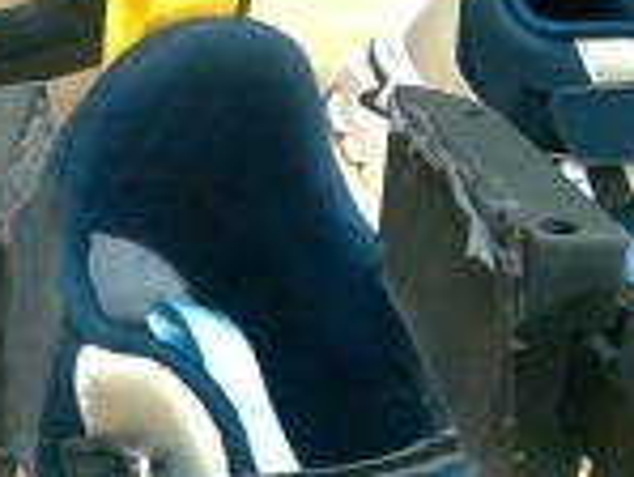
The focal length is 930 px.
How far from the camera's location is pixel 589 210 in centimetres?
8.5

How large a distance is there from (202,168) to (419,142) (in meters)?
0.078

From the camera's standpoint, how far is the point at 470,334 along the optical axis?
0.301ft

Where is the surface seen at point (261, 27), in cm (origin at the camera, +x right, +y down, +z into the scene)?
(-1.0, -3.8, 16.7)

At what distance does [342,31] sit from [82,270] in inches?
10.58

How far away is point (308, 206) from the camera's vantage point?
0.591 ft

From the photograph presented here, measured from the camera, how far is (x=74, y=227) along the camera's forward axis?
0.510 ft

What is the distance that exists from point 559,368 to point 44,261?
0.049 metres

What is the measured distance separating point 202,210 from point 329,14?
243 millimetres

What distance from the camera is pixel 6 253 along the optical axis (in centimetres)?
7.7

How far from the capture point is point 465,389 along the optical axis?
9.3 cm

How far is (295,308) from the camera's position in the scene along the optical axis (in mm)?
180

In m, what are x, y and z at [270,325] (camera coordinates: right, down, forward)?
(-0.010, 0.017, 0.182)

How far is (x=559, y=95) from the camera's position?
26.3 cm

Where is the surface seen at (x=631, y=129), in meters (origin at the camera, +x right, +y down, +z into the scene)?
(0.081, -0.029, 0.257)

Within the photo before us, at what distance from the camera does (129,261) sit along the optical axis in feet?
0.549
